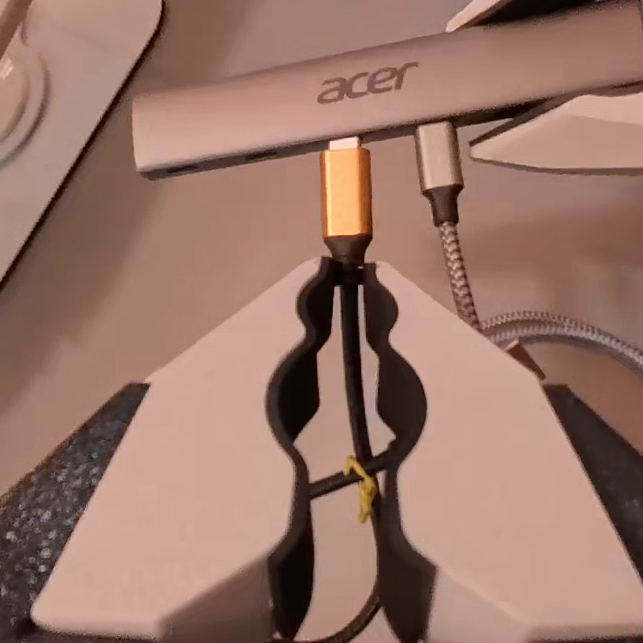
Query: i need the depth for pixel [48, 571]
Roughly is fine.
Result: About 7 centimetres from the camera.
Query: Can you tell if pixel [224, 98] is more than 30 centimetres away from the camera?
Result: no
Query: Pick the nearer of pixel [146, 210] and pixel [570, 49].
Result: Pixel [570, 49] is in front.
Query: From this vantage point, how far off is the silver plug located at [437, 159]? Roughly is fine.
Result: 15 centimetres, roughly.
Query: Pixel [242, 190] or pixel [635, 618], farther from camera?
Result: Pixel [242, 190], it's more distant.
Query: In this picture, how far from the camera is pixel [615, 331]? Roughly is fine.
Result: 24 centimetres from the camera.
